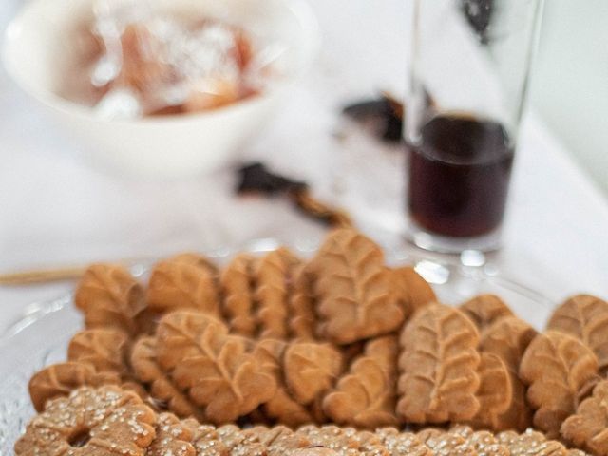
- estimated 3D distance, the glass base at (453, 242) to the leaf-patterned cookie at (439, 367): 7.0 inches
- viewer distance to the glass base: 29.9 inches
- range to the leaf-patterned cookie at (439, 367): 23.3 inches
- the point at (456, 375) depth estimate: 23.1 inches
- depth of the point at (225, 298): 25.5 inches
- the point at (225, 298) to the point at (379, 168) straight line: 8.3 inches
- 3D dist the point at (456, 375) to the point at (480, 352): 0.8 inches
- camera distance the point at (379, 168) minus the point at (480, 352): 8.9 inches
